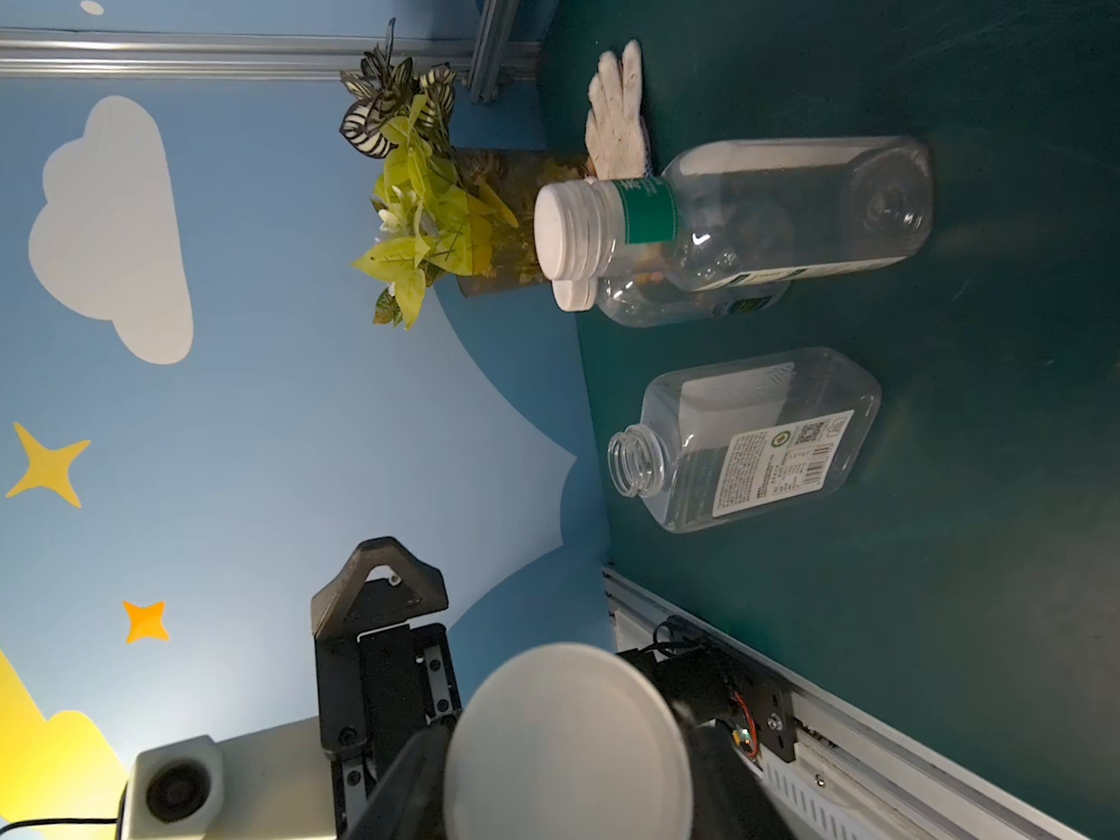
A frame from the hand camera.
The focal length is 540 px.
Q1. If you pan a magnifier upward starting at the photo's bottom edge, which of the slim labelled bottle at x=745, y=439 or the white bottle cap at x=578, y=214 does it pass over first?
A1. the slim labelled bottle

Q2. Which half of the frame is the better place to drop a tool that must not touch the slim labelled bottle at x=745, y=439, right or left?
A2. left

